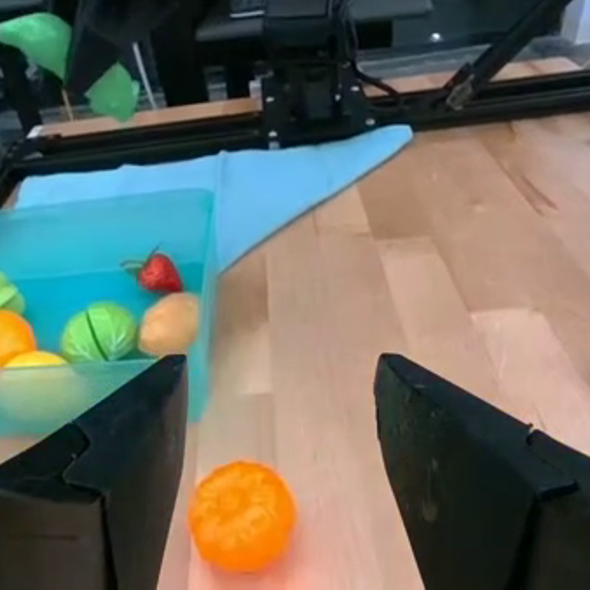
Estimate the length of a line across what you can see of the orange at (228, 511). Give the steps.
Real span ≈ 4.8 cm
Edges: (193, 500), (291, 532)
Span in the image = sqrt((291 - 193)^2 + (532 - 500)^2) = 103 px
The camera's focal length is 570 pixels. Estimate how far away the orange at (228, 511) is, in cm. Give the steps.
Depth = focal length * real span / span in the image = 570 * 4.8 / 103 = 26.6 cm
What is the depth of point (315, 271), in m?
0.452
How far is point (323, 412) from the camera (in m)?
0.342
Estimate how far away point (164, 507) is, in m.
0.086
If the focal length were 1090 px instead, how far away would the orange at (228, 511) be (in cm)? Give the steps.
Depth = focal length * real span / span in the image = 1090 * 4.8 / 103 = 50.8 cm
